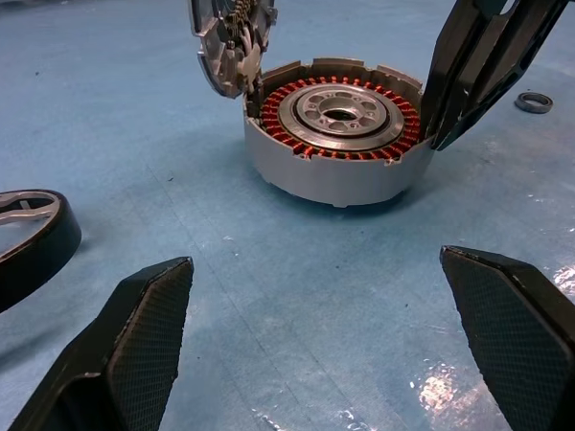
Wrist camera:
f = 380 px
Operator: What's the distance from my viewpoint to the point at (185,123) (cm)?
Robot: Approximately 23 cm
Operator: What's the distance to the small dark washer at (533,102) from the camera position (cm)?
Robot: Approximately 25 cm
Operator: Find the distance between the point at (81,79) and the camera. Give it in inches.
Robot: Approximately 10 in
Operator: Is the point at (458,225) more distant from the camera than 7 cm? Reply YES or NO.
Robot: YES
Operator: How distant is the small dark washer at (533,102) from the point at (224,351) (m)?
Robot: Approximately 0.26 m
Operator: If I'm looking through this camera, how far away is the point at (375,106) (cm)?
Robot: Approximately 18 cm
